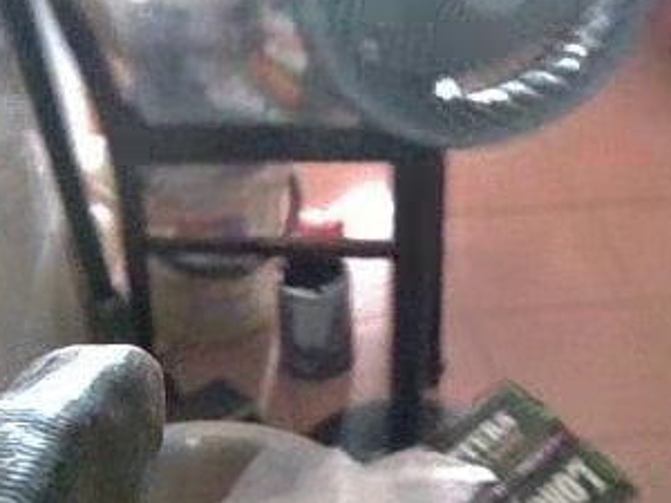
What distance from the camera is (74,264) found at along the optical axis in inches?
41.04

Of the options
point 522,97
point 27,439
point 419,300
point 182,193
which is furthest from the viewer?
point 182,193

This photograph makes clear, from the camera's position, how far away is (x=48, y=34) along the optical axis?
0.929 meters

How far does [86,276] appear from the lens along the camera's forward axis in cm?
103.9

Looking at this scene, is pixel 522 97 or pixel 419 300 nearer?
pixel 522 97

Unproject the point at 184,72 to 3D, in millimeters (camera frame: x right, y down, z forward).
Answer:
(-153, -179, 952)

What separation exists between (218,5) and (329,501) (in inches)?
21.29

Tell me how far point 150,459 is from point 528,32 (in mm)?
540

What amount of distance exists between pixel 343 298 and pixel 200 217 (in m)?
0.205

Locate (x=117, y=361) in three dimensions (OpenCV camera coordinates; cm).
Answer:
(-2.2, 1.1, 9.3)

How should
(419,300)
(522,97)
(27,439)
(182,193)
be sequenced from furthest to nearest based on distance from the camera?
(182,193), (419,300), (522,97), (27,439)

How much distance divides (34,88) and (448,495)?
1.995 feet

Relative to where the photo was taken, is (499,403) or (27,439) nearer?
(27,439)

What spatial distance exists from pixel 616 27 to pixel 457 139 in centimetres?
12.7

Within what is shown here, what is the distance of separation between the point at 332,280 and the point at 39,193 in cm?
36.9

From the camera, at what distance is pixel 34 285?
96.0 centimetres

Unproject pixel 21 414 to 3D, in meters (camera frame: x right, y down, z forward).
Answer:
(-0.027, 0.014, 0.077)

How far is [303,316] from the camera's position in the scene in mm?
1154

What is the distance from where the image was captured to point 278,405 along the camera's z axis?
118.1 centimetres

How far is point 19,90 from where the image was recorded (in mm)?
965

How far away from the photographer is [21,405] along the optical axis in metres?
0.079

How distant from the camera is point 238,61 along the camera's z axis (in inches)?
37.10

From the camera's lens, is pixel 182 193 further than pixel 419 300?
Yes
